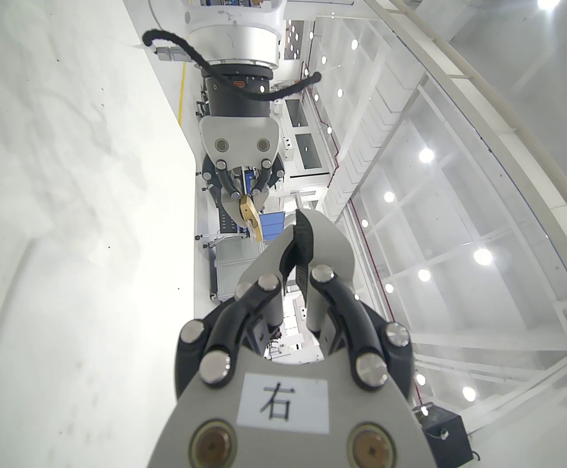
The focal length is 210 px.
How far off is point (348, 214) from whoever took this picture?
Options: 29.6 feet | 19.5 feet | 12.8 feet | 44.9 feet
-> 19.5 feet
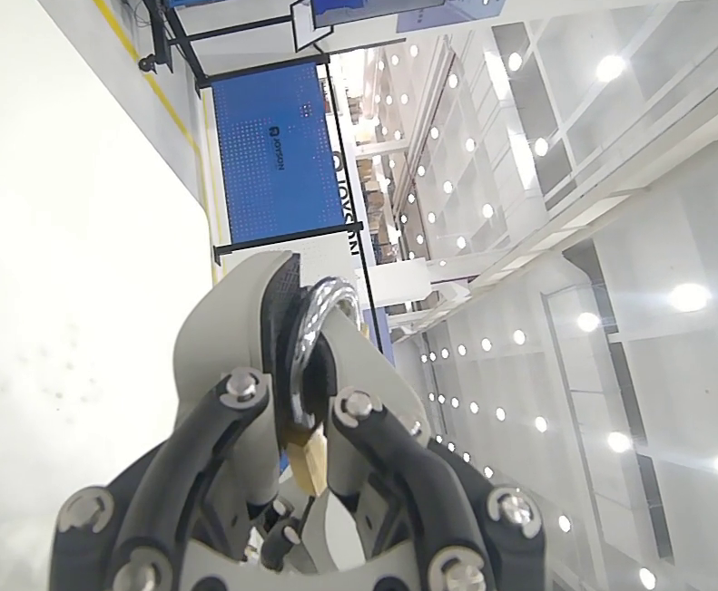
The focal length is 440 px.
How far off is point (380, 176) from whoever took this picture?
Options: 14.6 feet | 29.2 feet | 58.4 feet
-> 29.2 feet
